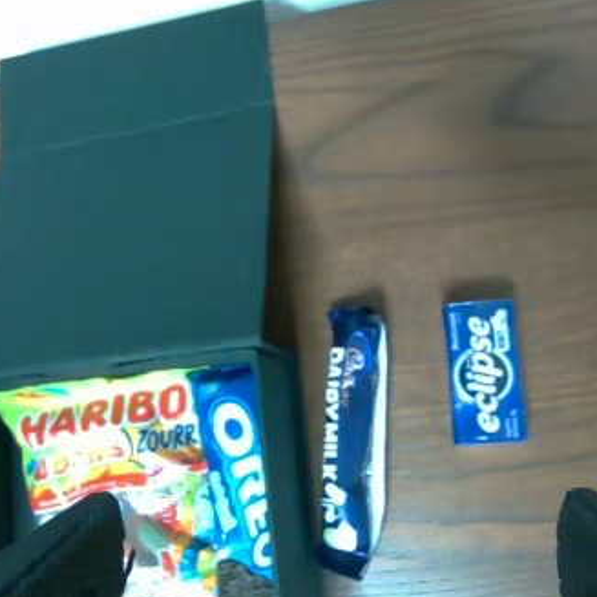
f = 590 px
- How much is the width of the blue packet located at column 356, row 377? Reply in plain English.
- Something like 35 mm.
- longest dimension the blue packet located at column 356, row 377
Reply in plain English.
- 146 mm or so.
